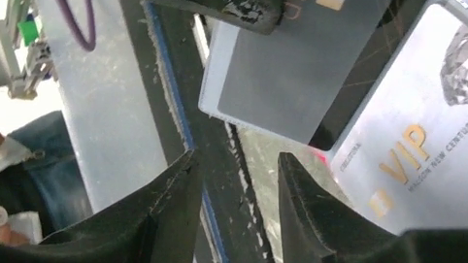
<question>Should the robot shift its gripper right or left to close the space between the gripper and the black card at <293, 65>?
(1) right (2) left</question>
<answer>1</answer>
<question>Is the end effector positioned to the left of the pale credit card at <462, 128>?
(1) No (2) Yes</question>
<answer>2</answer>
<question>Up or down in the image: which way must the black card at <293, 65> move to reach the pale credit card at <462, 128>?
(1) up (2) down</question>
<answer>2</answer>
